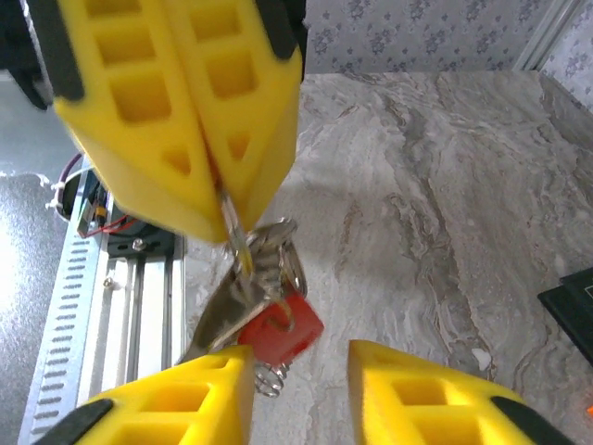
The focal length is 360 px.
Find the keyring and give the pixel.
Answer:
(270,245)

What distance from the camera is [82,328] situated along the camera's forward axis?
1.143 feet

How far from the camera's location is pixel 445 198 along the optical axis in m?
0.495

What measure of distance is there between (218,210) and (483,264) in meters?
0.437

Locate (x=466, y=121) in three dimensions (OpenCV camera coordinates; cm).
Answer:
(28.6, -17.1, 60.9)

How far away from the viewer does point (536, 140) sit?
59.5cm

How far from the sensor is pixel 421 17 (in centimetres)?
67.0

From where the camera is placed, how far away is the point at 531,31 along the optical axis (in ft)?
2.420

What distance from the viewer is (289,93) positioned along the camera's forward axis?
0.077m

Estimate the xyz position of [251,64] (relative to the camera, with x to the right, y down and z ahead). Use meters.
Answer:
(-0.010, -0.034, 0.078)

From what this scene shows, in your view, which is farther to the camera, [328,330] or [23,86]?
[328,330]

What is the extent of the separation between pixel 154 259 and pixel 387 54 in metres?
0.596

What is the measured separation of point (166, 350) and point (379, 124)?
1.473 ft

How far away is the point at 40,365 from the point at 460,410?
0.385 metres

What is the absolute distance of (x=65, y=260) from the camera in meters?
0.391

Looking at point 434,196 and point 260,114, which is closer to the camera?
point 260,114

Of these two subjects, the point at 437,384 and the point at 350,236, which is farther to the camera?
the point at 350,236

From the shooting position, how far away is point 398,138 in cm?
56.5
